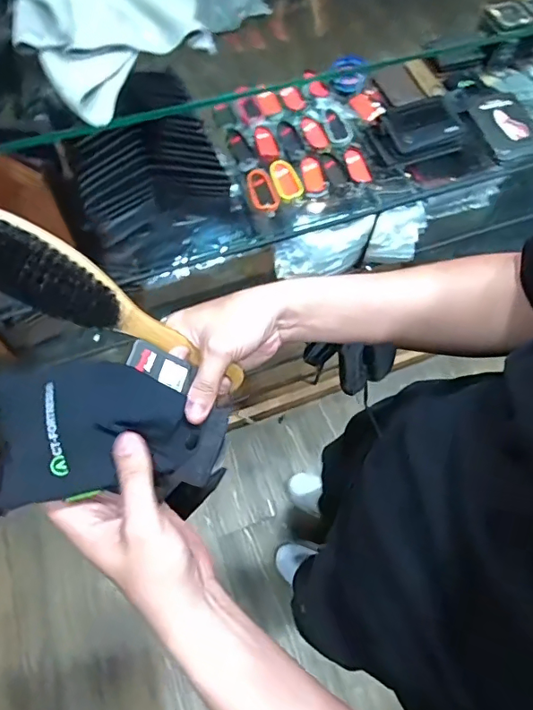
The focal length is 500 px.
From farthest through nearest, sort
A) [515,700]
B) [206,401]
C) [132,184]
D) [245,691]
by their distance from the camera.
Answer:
[132,184] → [206,401] → [245,691] → [515,700]

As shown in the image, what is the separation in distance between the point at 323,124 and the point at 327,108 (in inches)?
2.07

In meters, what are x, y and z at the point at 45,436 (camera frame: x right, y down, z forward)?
(-0.145, 0.053, 0.326)

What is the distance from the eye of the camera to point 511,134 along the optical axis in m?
0.89

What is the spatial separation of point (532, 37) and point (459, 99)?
11.52 inches

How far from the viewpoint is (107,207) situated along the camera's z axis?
712 mm

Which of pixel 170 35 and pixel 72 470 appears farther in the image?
pixel 170 35

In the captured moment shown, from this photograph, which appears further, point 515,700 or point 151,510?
point 151,510

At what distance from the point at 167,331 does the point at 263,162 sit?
549 millimetres

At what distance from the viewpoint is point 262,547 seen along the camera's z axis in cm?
143.2

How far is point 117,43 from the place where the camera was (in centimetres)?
50.3

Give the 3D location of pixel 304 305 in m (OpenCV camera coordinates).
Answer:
(0.030, -0.041, 0.407)

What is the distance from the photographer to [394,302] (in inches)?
16.43

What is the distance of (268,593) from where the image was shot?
1.39 metres

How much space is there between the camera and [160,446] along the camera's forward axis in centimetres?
35.8

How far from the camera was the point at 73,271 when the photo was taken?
1.111 feet

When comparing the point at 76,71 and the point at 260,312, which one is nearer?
the point at 260,312

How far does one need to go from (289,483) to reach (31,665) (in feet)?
2.69

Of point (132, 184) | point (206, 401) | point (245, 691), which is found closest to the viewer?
point (245, 691)

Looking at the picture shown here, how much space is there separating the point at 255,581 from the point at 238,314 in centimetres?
122.0

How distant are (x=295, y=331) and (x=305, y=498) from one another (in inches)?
41.28

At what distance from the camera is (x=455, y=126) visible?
0.84 metres

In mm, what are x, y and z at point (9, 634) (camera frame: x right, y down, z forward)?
(-676, 732, 1323)
